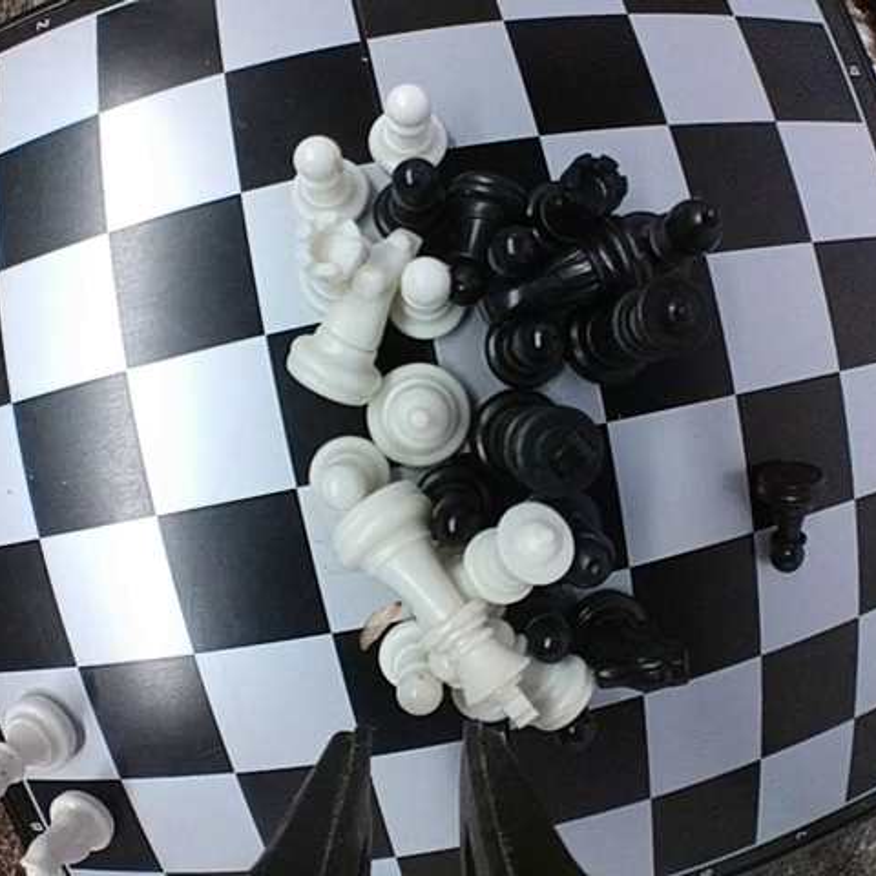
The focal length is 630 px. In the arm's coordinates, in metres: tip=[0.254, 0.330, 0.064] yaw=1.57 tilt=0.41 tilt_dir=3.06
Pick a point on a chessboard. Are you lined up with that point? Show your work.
Chessboard: pixel (108, 437)
Where the gripper would land: (413, 708)
Gap right in the image ≈ -0.065 m
Gap up in the image ≈ 0.052 m
Image right, in the arm's axes = (cos(yaw), sin(yaw)) = (cos(1.57), sin(1.57)) = (0.001, 1.000)
Image up, in the arm's axes = (-sin(yaw), cos(yaw)) = (-1.000, 0.001)
Move = gap right × image right + gap up × image up = -0.065 × (0.001, 1.000) + 0.052 × (-1.000, 0.001) = (-0.052, -0.065) m
Goal = tip + move = (0.254, 0.330) + (-0.052, -0.065) = (0.202, 0.265) m
Distance to move = √((-0.052)² + (-0.065)²) = 0.083 m
Lined up (within 0.02 m)? 0.083 ≥ 0.02, so no
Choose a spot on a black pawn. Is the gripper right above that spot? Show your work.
Black pawn: pixel (789, 488)
Where the gripper would land: (413, 708)
Gap right in the image ≈ 0.077 m
Gap up in the image ≈ 0.041 m
Image right, in the arm's axes = (cos(yaw), sin(yaw)) = (cos(1.57), sin(1.57)) = (0.001, 1.000)
Image up, in the arm's axes = (-sin(yaw), cos(yaw)) = (-1.000, 0.001)
Move = gap right × image right + gap up × image up = 0.077 × (0.001, 1.000) + 0.041 × (-1.000, 0.001) = (-0.041, 0.077) m
Goal = tip + move = (0.254, 0.330) + (-0.041, 0.077) = (0.213, 0.407) m
Distance to move = √((-0.041)² + 0.077²) = 0.087 m
Lined up (within 0.02 m)? 0.087 ≥ 0.02, so no
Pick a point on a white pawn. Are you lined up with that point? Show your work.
White pawn: pixel (331, 183)
Where the gripper would land: (413, 708)
Gap right in the image ≈ -0.014 m
Gap up in the image ≈ 0.097 m
Image right, in the arm's axes = (cos(yaw), sin(yaw)) = (cos(1.57), sin(1.57)) = (0.001, 1.000)
Image up, in the arm's axes = (-sin(yaw), cos(yaw)) = (-1.000, 0.001)
Move = gap right × image right + gap up × image up = -0.014 × (0.001, 1.000) + 0.097 × (-1.000, 0.001) = (-0.097, -0.014) m
Goal = tip + move = (0.254, 0.330) + (-0.097, -0.014) = (0.157, 0.316) m
Distance to move = √((-0.097)² + (-0.014)²) = 0.098 m
Lined up (within 0.02 m)? 0.098 ≥ 0.02, so no
